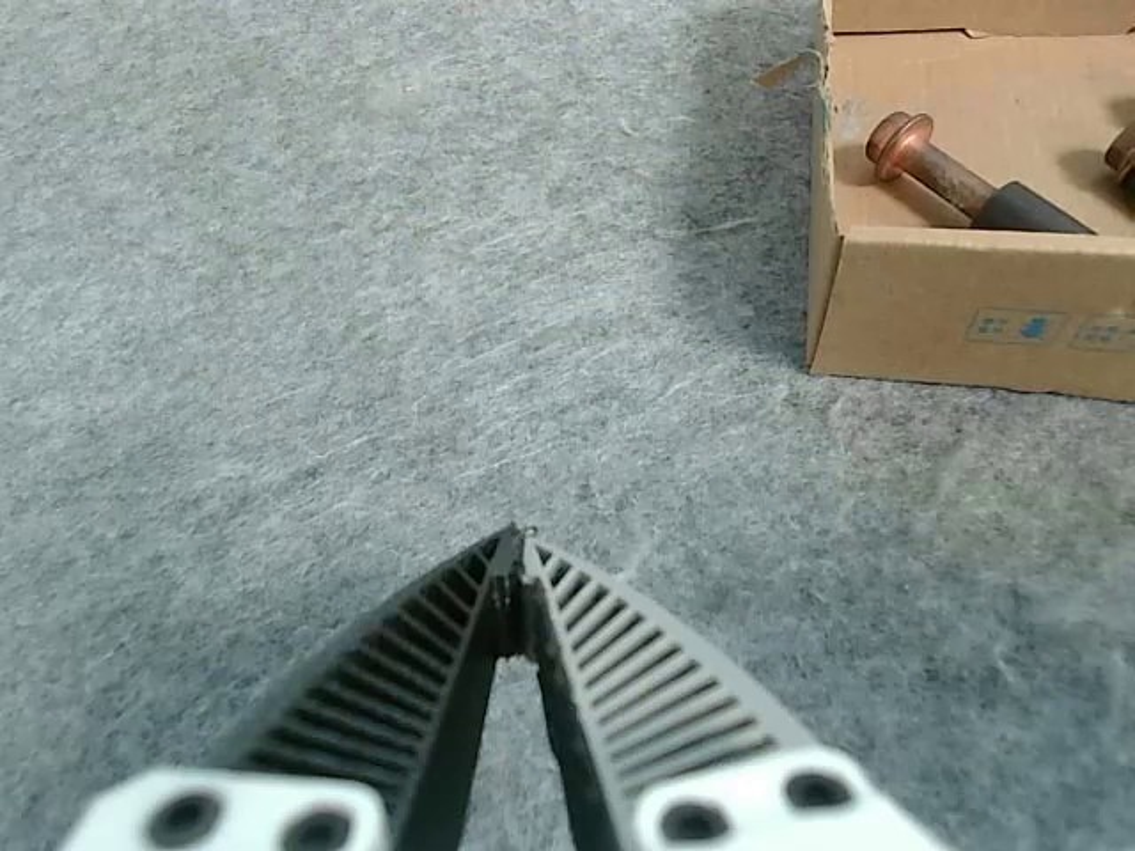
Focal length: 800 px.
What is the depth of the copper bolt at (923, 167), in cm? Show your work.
Physical size ≈ 3.8 cm
Endpoints: (880, 124), (973, 217)
Size in pixels = √((973 - 880)² + (217 - 124)²) = 132 px
Depth = focal length · physical size / size in pixels = 800 · 3.8 / 132 = 23.0 cm
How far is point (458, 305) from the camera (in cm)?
24.0
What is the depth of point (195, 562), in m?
0.204
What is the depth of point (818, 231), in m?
0.198
